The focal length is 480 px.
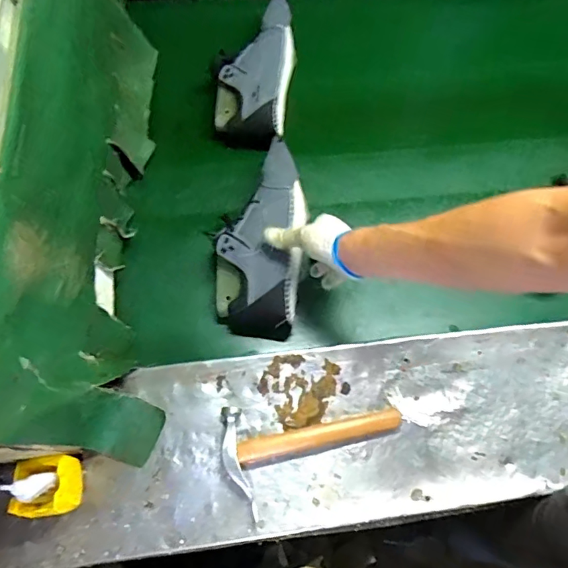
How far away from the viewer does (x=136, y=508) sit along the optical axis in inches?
23.58

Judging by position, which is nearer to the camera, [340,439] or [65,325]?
[65,325]

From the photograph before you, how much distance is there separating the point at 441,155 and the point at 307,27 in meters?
0.413

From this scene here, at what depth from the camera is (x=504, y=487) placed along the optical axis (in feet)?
2.029

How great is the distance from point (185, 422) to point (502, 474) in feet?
1.399

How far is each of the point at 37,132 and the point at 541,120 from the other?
105.9cm

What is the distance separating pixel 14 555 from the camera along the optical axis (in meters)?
0.578

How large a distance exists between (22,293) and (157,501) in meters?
0.305

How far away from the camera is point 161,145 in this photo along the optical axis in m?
0.862

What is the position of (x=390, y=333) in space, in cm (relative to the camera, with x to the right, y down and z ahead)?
(17.0, 7.8, 75.1)

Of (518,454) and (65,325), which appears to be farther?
(518,454)

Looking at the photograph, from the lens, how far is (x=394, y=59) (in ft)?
3.457

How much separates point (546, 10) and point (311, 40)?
526 mm

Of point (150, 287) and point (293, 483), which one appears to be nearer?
point (293, 483)

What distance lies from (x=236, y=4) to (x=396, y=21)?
0.339 metres

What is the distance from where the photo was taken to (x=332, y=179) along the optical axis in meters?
0.852

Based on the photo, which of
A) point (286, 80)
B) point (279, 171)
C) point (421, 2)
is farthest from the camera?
point (421, 2)

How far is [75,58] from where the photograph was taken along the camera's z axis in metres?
0.667

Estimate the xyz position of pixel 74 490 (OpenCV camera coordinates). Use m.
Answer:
(-0.245, 0.242, 0.573)

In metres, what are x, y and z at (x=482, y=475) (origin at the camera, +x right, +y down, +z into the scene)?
(0.264, 0.255, 0.626)

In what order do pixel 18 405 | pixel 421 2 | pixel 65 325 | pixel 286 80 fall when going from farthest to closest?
1. pixel 421 2
2. pixel 286 80
3. pixel 65 325
4. pixel 18 405

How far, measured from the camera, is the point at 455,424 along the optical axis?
65.0 centimetres

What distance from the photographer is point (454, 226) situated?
0.471 m
